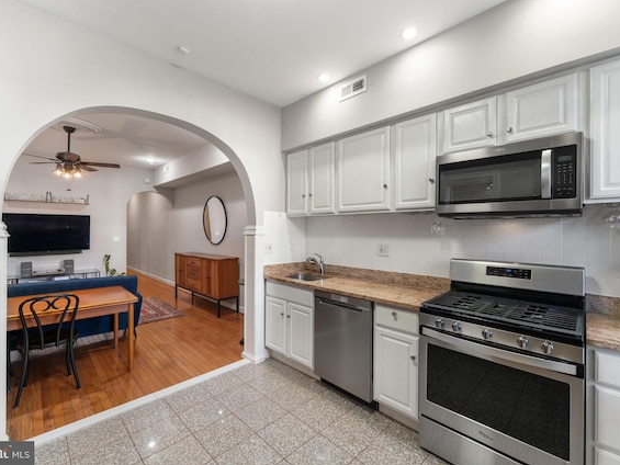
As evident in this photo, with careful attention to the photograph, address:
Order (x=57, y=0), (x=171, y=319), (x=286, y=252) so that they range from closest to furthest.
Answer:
(x=57, y=0)
(x=286, y=252)
(x=171, y=319)

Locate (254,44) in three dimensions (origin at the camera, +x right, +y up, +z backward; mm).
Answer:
(-428, 1445, -2220)

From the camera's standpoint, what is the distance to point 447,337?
1706 mm

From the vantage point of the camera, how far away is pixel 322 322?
251 cm

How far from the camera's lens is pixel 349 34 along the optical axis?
2101mm

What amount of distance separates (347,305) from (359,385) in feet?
2.01

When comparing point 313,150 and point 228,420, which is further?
point 313,150

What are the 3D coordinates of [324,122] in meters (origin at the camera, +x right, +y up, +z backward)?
(0.14, 1.08, -2.84)

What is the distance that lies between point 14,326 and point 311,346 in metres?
2.44

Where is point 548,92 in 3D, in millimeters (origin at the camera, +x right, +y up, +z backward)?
(1389, 815, -1686)

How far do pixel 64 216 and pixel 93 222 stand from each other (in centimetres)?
50

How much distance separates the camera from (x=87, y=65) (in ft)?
6.65

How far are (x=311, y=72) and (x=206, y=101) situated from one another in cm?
99

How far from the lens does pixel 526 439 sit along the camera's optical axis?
1468mm

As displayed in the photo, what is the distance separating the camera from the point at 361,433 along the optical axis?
199 centimetres

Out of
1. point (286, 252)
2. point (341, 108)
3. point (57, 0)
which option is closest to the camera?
point (57, 0)

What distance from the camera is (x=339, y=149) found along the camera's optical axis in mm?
2792

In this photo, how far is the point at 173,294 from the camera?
6.21 metres

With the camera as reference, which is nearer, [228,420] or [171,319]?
[228,420]

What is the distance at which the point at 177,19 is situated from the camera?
1.97 metres

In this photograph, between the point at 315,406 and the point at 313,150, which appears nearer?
the point at 315,406

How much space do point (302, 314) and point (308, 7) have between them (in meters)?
2.36

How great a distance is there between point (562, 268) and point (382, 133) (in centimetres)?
156
